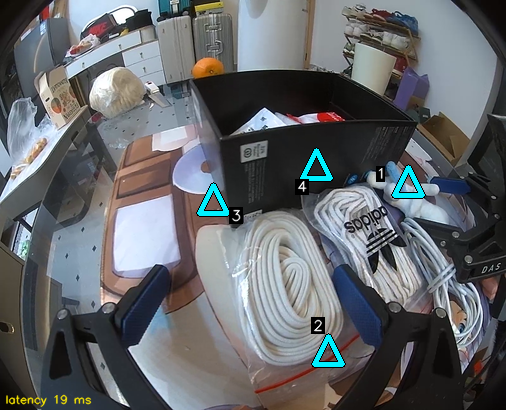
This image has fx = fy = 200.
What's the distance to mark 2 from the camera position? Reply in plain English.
It's about 8.5 centimetres away.
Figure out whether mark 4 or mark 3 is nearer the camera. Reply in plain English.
Mark 4 is closer.
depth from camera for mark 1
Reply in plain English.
Estimated at 17.2 centimetres.
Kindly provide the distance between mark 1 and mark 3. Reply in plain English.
They're about 21.8 centimetres apart.
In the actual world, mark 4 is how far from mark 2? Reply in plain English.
It comes to 11.3 centimetres.
